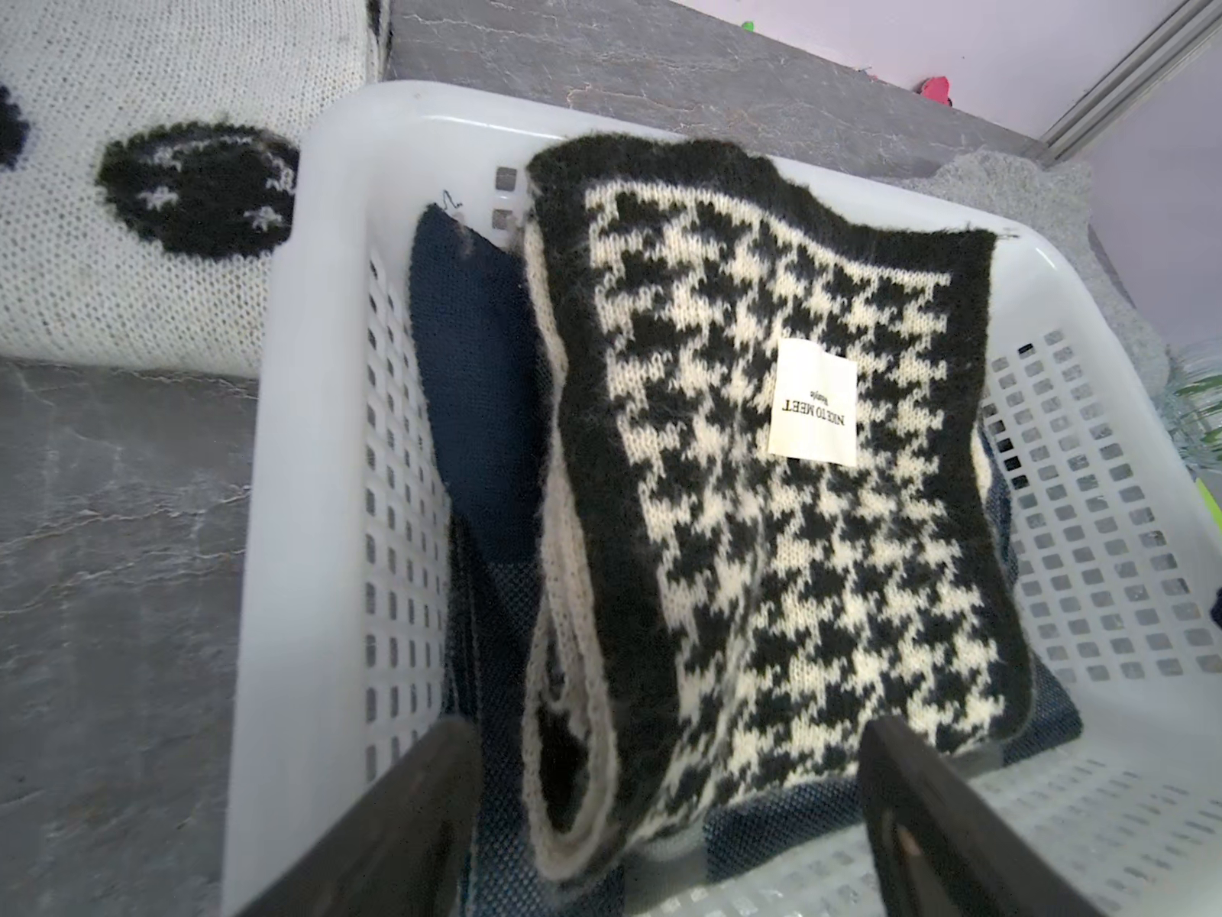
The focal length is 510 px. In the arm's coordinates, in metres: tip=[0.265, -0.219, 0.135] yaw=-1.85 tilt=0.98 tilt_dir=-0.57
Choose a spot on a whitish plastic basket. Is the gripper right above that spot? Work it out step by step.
Whitish plastic basket: at (1181, 810)
Where the gripper would land: (532, 731)
Error right in the image: about 0.226 m
Error up in the image: about -0.026 m
Image right, in the arm's axes = (cos(yaw), sin(yaw)) = (cos(-1.85), sin(-1.85)) = (-0.276, -0.961)
Image up, in the arm's axes = (-sin(yaw), cos(yaw)) = (0.961, -0.276)
Move = error right * image right + error up * image up = 0.226 * (-0.276, -0.961) + (-0.026) * (0.961, -0.276) = (-0.087, -0.210) m
New position = tip + move = (0.265, -0.219) + (-0.087, -0.210) = (0.178, -0.429) m
Length of the move = sqrt((-0.087)^2 + (-0.210)^2) = 0.227 m
Lined up (within 0.02 m)? 0.227 >= 0.02, so no
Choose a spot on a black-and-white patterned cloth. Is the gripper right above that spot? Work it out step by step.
Black-and-white patterned cloth: at (773, 600)
Where the gripper would land: (532, 731)
Error right in the image: about 0.074 m
Error up in the image: about 0.041 m
Image right, in the arm's axes = (cos(yaw), sin(yaw)) = (cos(-1.85), sin(-1.85)) = (-0.276, -0.961)
Image up, in the arm's axes = (-sin(yaw), cos(yaw)) = (0.961, -0.276)
Move = error right * image right + error up * image up = 0.074 * (-0.276, -0.961) + 0.041 * (0.961, -0.276) = (0.019, -0.082) m
New position = tip + move = (0.265, -0.219) + (0.019, -0.082) = (0.284, -0.301) m
Length of the move = sqrt(0.019^2 + (-0.082)^2) = 0.084 m
Lined up (within 0.02 m)? 0.084 >= 0.02, so no
